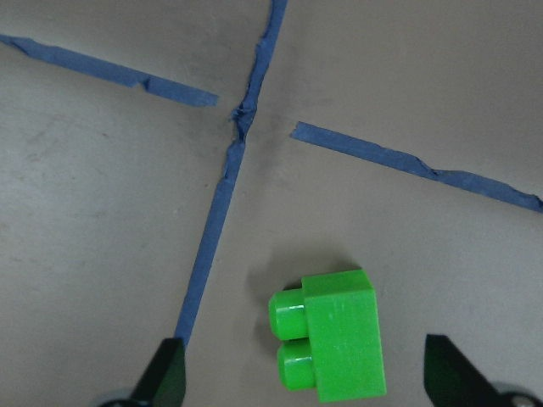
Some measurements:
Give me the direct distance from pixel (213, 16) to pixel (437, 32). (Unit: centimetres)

About 12.1 cm.

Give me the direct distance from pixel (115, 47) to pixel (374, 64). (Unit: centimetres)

About 14.2 cm.

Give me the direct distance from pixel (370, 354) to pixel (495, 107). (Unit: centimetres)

About 15.2 cm.

